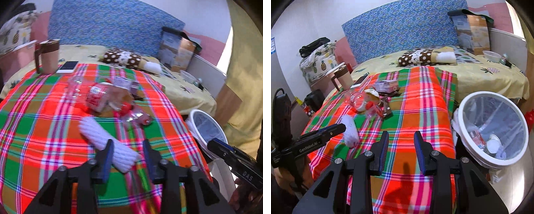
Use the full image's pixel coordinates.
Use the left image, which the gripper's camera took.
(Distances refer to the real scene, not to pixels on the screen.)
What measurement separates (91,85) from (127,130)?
120 millimetres

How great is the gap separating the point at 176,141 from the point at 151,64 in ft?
2.286

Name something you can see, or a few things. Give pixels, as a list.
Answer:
- cloth (37, 131)
- white wad (105, 139)

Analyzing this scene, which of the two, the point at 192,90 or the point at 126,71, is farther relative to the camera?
the point at 192,90

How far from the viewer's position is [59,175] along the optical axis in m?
0.050

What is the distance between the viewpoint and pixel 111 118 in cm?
22.8

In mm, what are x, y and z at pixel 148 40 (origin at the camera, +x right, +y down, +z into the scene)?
(248, -969, 1282)

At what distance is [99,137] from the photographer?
0.150m

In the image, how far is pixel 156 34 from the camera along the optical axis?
4.006 feet

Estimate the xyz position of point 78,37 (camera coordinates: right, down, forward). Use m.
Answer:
(-0.678, -0.922, 1.008)

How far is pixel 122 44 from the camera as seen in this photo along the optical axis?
125.2 centimetres

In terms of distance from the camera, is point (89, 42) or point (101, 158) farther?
point (89, 42)

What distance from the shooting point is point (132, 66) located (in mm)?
772

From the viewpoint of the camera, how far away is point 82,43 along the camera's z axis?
108.0 cm

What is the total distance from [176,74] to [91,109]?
1.217 m

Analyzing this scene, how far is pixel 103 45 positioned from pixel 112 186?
58.20 inches

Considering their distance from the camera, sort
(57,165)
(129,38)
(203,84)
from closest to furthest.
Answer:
1. (57,165)
2. (203,84)
3. (129,38)

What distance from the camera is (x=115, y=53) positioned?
734 millimetres
